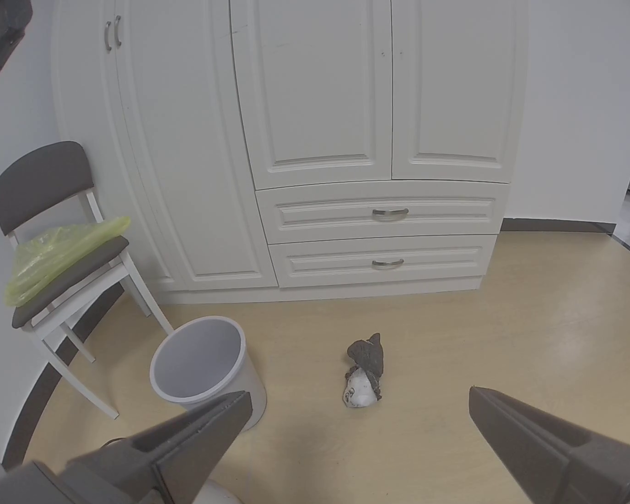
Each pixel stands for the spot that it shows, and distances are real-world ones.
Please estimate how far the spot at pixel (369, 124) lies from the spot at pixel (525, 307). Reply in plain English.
The spot at pixel (369, 124) and the spot at pixel (525, 307) are 87.4 cm apart.
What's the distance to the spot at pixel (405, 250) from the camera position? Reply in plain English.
The camera sees the spot at pixel (405, 250) at a depth of 75.0 cm.
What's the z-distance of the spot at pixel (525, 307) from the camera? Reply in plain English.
The distance between the lens and the spot at pixel (525, 307) is 68.3 cm.
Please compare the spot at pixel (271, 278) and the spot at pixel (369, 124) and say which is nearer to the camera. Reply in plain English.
Comparing how far the spot at pixel (271, 278) and the spot at pixel (369, 124) are from the camera, the nearer is the spot at pixel (369, 124).
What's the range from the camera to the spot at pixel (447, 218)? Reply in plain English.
The spot at pixel (447, 218) has a depth from the camera of 67.6 cm.
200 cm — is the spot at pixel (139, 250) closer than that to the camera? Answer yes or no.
yes
